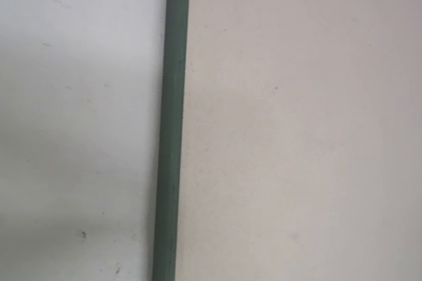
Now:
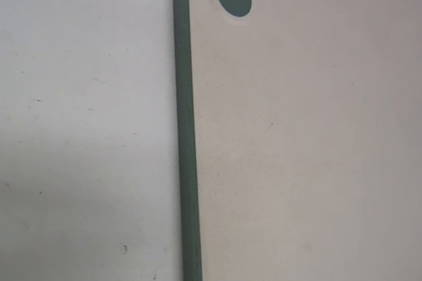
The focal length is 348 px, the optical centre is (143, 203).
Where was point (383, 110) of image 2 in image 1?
[396, 82]
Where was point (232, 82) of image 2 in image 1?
[237, 27]
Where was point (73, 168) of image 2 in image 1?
[18, 128]
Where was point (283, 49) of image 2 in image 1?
out of view
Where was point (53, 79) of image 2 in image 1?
out of view
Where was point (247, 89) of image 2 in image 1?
[254, 39]
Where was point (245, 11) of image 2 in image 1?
out of view
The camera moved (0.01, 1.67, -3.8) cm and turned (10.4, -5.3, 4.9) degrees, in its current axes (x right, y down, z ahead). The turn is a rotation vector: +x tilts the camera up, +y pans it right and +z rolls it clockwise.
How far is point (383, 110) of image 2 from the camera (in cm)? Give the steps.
Match in image 1: (396, 82)
Lens distortion: small, but non-square pixels can throw off triangulation
Depth ~ 25.1 cm
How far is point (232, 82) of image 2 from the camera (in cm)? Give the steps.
Match in image 1: (237, 27)
Lens distortion: small, but non-square pixels can throw off triangulation
Depth ~ 20.3 cm
